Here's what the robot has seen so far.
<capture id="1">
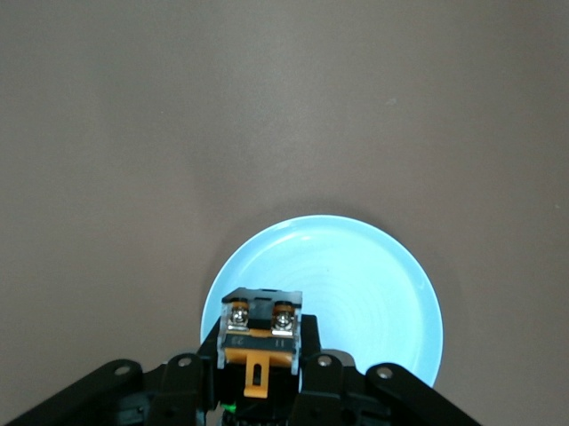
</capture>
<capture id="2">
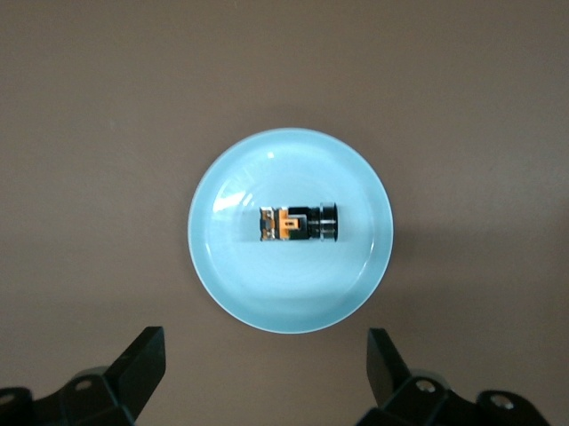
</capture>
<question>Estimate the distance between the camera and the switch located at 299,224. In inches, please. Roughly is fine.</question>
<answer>About 12 inches from the camera.</answer>
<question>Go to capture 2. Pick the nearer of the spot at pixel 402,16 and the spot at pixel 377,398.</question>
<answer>Closer: the spot at pixel 377,398</answer>
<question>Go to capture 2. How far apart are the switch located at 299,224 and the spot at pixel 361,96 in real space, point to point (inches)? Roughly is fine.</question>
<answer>It's about 6 inches.</answer>
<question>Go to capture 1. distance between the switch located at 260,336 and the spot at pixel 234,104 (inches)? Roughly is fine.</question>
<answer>Straight line: 8 inches.</answer>
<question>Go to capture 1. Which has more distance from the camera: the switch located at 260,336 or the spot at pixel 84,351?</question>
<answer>It's the spot at pixel 84,351.</answer>
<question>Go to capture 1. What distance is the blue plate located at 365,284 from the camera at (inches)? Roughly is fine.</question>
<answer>Maybe 11 inches.</answer>
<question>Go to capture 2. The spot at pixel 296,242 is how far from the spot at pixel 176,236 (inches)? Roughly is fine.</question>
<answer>Roughly 5 inches.</answer>
